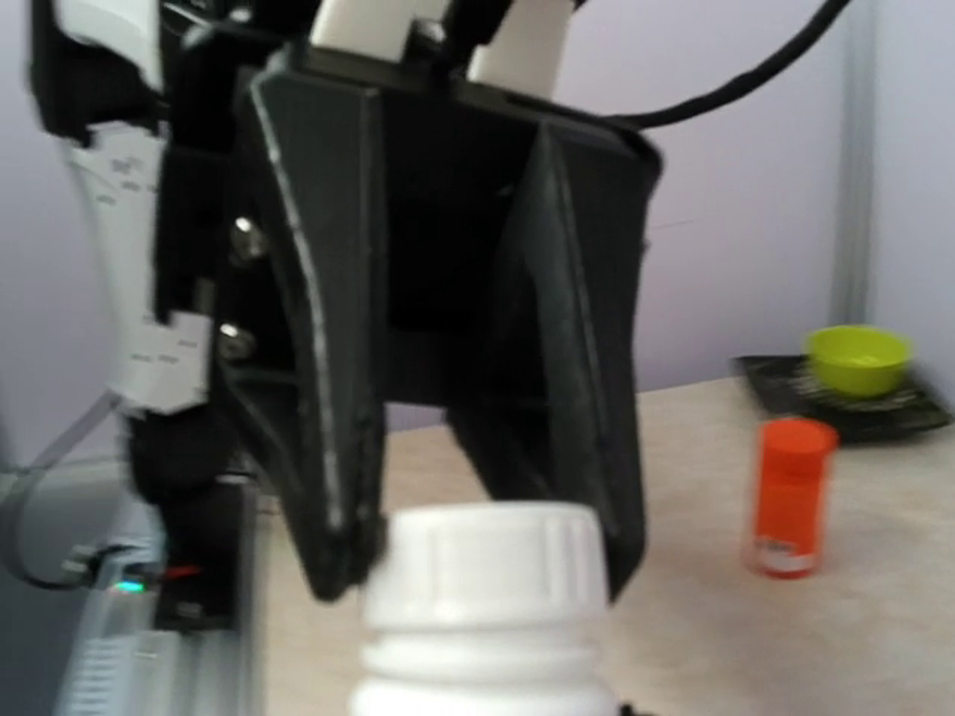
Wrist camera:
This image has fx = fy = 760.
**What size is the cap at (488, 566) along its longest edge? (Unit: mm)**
26 mm

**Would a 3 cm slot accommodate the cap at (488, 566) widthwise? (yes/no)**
yes

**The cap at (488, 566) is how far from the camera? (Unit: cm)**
7.8 cm

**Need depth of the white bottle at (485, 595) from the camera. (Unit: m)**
0.076 m

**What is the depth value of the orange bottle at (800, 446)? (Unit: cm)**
48.6 cm

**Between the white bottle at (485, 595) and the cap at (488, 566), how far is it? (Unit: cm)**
0.3 cm

